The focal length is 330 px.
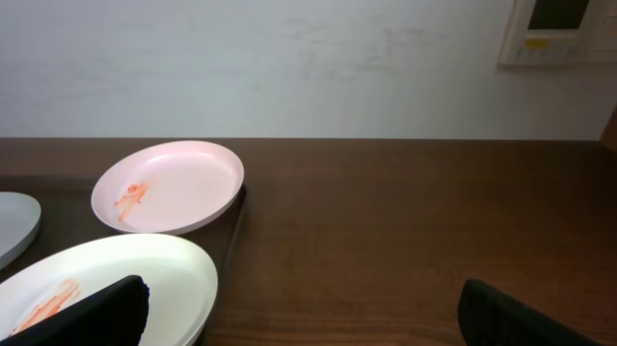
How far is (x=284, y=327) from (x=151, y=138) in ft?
1.607

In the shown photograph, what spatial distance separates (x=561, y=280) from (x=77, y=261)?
1.556 ft

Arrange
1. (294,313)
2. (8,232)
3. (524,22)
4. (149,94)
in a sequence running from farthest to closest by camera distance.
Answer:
1. (149,94)
2. (524,22)
3. (8,232)
4. (294,313)

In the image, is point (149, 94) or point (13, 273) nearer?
point (13, 273)

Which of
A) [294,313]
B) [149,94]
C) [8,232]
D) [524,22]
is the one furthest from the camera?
[149,94]

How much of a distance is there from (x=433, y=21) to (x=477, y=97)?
15.6 cm

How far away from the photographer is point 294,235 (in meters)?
0.376

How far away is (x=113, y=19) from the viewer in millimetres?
514

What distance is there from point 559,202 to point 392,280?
288 mm

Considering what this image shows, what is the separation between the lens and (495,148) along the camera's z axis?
582 millimetres

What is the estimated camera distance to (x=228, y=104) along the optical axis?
0.585 meters

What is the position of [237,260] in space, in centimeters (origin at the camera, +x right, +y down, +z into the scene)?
(-7.5, 9.2, 34.1)

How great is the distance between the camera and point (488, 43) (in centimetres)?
51.6

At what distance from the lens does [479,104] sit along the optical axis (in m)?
0.570

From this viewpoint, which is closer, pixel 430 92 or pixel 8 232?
pixel 8 232

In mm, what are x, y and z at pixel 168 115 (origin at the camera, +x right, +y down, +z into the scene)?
(-261, -106, 599)

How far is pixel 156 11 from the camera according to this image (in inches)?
19.93

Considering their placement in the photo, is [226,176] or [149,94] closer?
[226,176]

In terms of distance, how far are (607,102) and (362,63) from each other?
0.424 meters

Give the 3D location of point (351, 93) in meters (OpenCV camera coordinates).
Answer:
(0.074, -0.137, 0.567)

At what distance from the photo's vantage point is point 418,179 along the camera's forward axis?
489mm

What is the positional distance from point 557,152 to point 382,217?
0.387 meters

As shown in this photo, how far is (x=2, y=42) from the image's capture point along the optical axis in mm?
539
